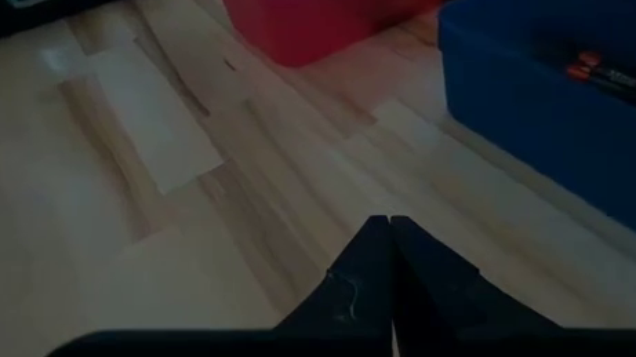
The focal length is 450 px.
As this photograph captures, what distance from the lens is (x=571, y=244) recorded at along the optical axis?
0.207 metres

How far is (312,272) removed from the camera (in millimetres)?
216

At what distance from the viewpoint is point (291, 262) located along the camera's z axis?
22.2 centimetres

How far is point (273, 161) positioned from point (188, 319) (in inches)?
4.08

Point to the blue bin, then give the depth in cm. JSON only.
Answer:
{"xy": [563, 156], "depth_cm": 21.7}

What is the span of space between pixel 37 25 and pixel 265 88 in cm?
28.3

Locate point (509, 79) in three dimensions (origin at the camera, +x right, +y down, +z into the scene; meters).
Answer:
(0.098, -0.050, 0.219)

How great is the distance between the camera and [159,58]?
1.243 ft

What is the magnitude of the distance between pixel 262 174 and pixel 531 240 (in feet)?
0.494

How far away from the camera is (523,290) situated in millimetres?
195

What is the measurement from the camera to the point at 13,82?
0.379 metres

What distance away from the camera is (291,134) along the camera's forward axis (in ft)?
0.950

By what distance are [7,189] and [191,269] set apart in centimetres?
14.6

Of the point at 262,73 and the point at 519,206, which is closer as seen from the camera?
the point at 519,206

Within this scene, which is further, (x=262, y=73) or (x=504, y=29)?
(x=262, y=73)

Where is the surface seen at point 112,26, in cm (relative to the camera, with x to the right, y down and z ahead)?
(-19.6, -14.5, 43.2)

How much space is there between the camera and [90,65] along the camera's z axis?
385mm
